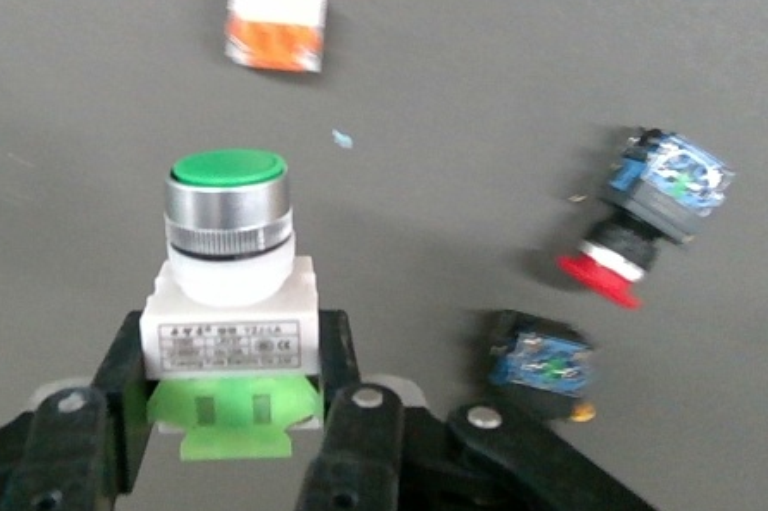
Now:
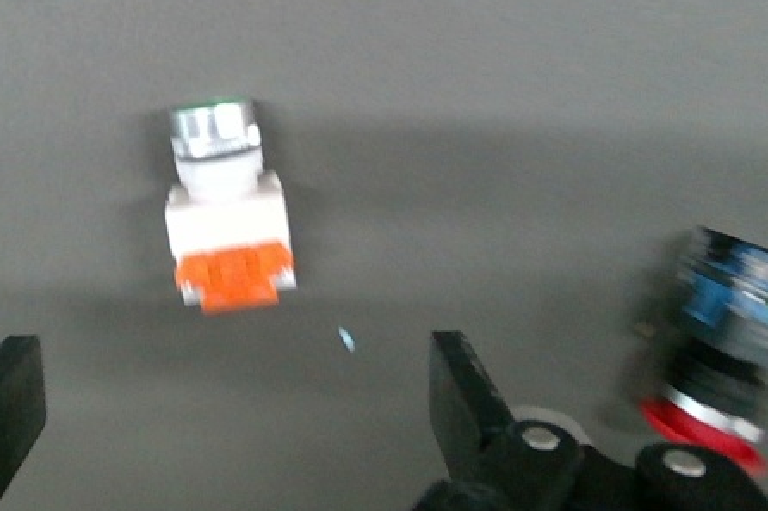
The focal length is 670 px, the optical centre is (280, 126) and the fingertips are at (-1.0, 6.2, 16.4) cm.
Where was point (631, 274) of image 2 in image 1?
[573, 150]
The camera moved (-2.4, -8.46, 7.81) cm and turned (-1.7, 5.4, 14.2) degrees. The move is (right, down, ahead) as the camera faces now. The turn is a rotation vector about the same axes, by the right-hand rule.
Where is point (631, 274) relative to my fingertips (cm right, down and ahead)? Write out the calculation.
Match in image 1: (573, 150)
Lens distortion: small
Corrected for the turn = (573, 150) rotated by (1.7, -5.4, -14.2) degrees = (496, 67)
Parallax in y = 67 - 274 = -207 px
Pixels from centre = 67 - 126 = -59 px
Depth = (focal length * move down - pixels from centre * move ahead) / parallax = (670 * (-8.46) - (-59) * 7.81) / (-207) = (-5668.2 - (-460.79)) / (-207) = -5207.41 / (-207) = 25.2 cm
Right of the camera = (x - centre x) * depth / focal length = (631 - 280) * 25.2 / 670 = 13.2 cm
Down from the camera = (y - centre y) * depth / focal length = (274 - 126) * 25.2 / 670 = 5.6 cm
From the fingertips = (right, down, depth) - fingertips = (13.2, 5.6, 25.2) - (-1.0, 6.2, 16.4) = (14.2, -0.6, 8.8) cm
Between the fingers? no
